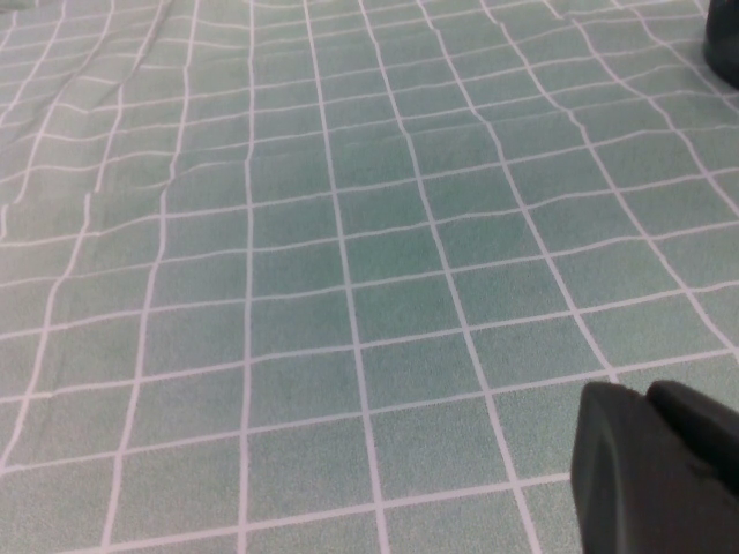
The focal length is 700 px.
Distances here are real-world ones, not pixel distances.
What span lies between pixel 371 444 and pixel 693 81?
1.015ft

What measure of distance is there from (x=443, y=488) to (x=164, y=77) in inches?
15.20

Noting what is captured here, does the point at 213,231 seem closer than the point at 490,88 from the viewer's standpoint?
Yes

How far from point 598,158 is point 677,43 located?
0.147m

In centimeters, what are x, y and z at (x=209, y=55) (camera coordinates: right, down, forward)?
(-11.7, -17.5, 53.0)

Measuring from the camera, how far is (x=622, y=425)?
0.094 meters

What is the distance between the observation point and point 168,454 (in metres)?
0.266

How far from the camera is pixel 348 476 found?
0.820 ft

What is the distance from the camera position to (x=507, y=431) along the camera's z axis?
25.6 cm

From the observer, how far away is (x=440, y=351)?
0.943 feet

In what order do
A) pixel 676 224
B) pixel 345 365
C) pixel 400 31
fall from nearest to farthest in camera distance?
pixel 345 365 < pixel 676 224 < pixel 400 31

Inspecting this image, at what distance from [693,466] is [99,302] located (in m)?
0.300

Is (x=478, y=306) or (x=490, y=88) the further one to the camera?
(x=490, y=88)

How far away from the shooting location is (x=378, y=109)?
44.3 cm

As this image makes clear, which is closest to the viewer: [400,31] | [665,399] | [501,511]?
[665,399]

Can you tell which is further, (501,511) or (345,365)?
(345,365)

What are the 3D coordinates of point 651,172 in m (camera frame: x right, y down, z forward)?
(0.146, -0.058, 0.357)

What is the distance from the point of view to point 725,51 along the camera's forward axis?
41.6 centimetres

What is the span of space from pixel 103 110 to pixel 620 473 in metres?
0.472

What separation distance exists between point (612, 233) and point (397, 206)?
106 mm

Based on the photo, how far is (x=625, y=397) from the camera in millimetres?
104

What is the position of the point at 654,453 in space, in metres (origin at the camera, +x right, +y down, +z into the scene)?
(0.035, 0.020, 0.086)

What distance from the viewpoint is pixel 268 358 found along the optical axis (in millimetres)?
295
